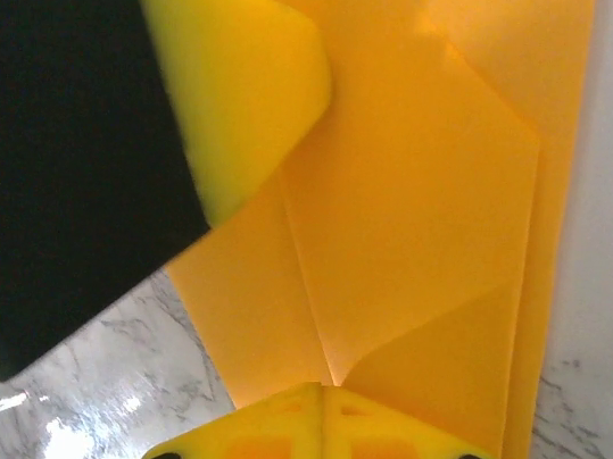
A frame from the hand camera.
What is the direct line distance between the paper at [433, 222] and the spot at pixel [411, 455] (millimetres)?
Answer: about 38 mm
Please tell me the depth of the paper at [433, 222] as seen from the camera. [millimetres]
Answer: about 78 mm
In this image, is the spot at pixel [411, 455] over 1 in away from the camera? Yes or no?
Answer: yes
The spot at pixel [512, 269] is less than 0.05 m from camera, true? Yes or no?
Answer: no
